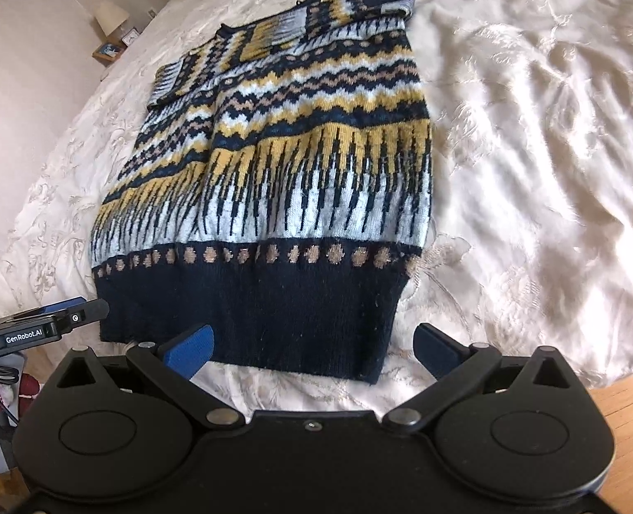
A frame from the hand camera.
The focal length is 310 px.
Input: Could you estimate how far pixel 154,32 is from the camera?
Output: About 0.78m.
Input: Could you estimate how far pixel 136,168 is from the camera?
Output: About 0.32m.
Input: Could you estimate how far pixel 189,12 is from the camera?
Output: About 0.71m.
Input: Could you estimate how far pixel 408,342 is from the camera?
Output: About 0.17m.
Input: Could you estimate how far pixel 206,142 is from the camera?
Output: About 0.28m.
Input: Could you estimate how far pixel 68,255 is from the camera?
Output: About 0.32m.
